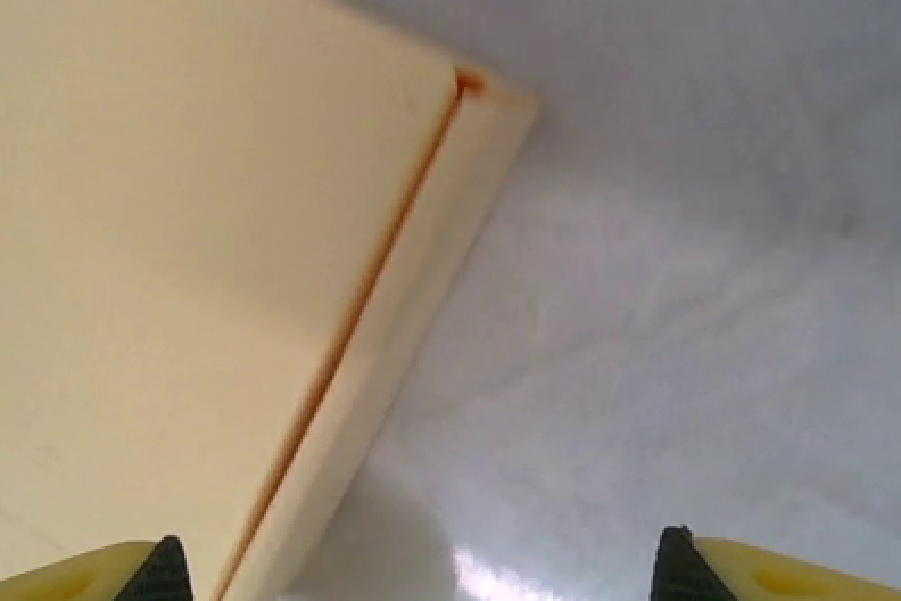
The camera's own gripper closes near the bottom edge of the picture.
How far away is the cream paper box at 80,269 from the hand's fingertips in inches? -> 3.3 in
